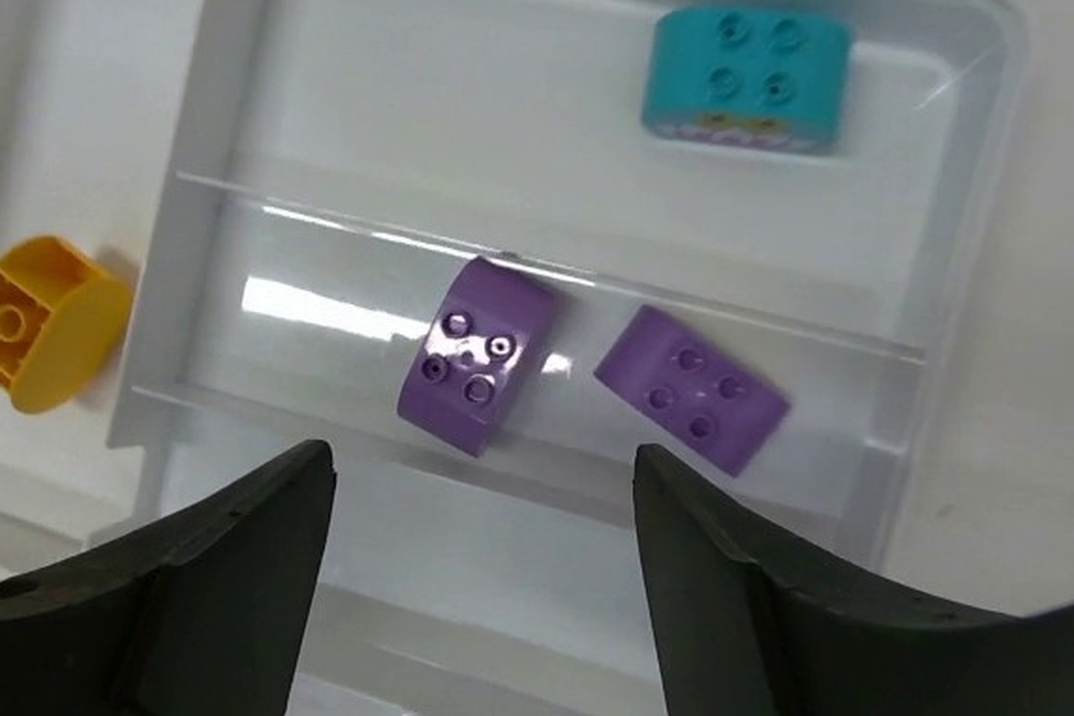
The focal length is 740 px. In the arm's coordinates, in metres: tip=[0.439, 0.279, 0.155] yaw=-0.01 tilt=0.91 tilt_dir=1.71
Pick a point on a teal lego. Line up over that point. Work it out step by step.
Teal lego: at (740, 76)
Going straight down, the gripper lands at: (559, 429)
Error right in the picture ≈ 0.061 m
Error up in the picture ≈ 0.109 m
Picture right, in the arm's axes = (cos(yaw), sin(yaw)) = (cos(-0.01), sin(-0.01)) = (1.000, -0.010)
Picture up, in the arm's axes = (-sin(yaw), cos(yaw)) = (0.010, 1.000)
Move = error right · picture right + error up · picture up = 0.061 · (1.000, -0.010) + 0.109 · (0.010, 1.000) = (0.062, 0.108) m
Goal = tip + move = (0.439, 0.279) + (0.062, 0.108) = (0.501, 0.387) m
Length of the move = √(0.062² + 0.108²) = 0.125 m
Lined up already (within 0.02 m)? 0.125 ≥ 0.02, so no
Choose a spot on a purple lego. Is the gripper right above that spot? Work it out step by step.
Purple lego: at (661, 367)
Going straight down, the gripper lands at: (559, 429)
Error right in the picture ≈ 0.037 m
Error up in the picture ≈ 0.022 m
Picture right, in the arm's axes = (cos(yaw), sin(yaw)) = (cos(-0.01), sin(-0.01)) = (1.000, -0.010)
Picture up, in the arm's axes = (-sin(yaw), cos(yaw)) = (0.010, 1.000)
Move = error right · picture right + error up · picture up = 0.037 · (1.000, -0.010) + 0.022 · (0.010, 1.000) = (0.037, 0.022) m
Goal = tip + move = (0.439, 0.279) + (0.037, 0.022) = (0.476, 0.301) m
Length of the move = √(0.037² + 0.022²) = 0.043 m
Lined up (within 0.02 m)? 0.043 ≥ 0.02, so no
